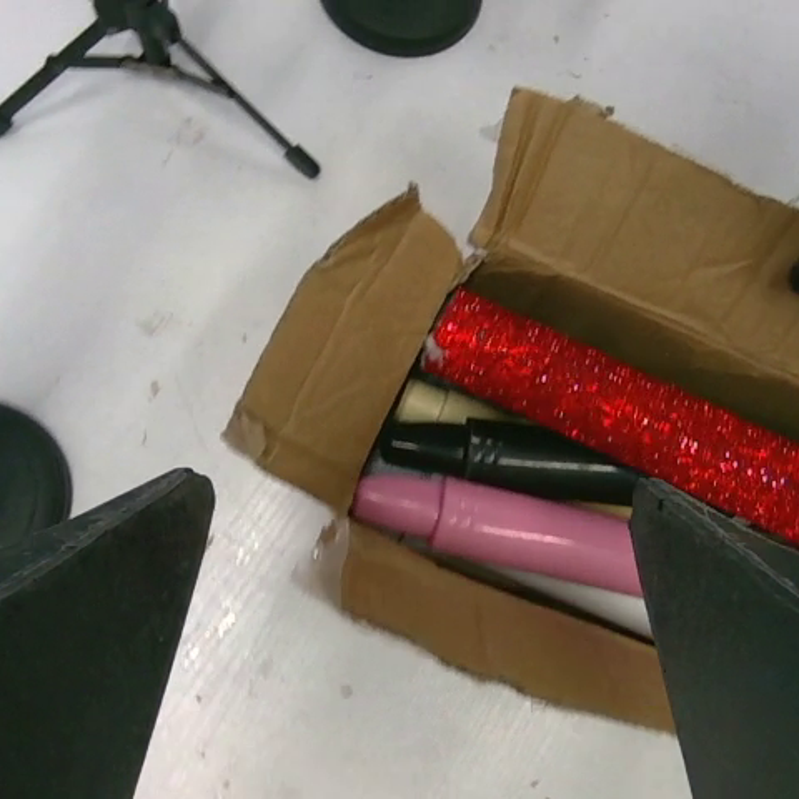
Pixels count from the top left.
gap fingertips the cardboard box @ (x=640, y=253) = 191 mm
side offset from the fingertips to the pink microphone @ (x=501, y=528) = Right 29 mm
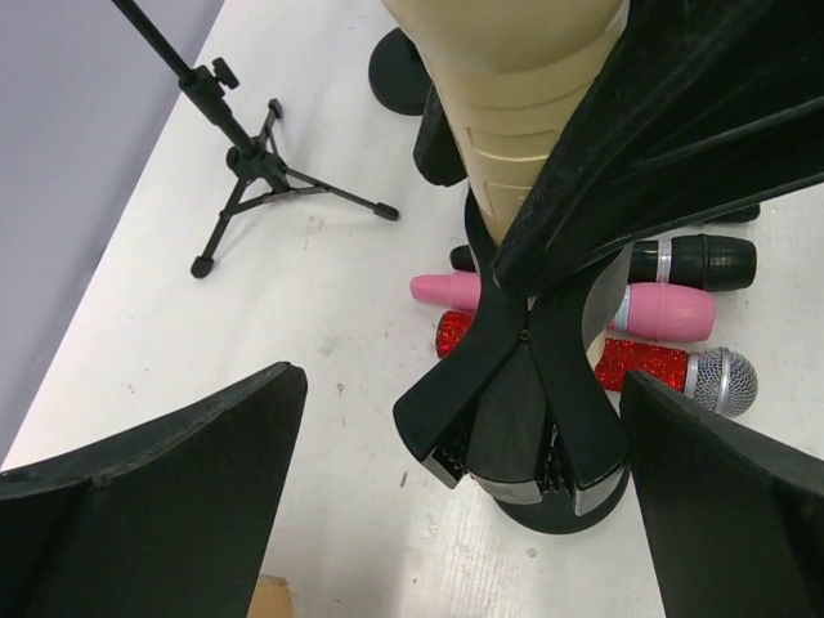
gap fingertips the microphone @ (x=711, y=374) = 281 mm
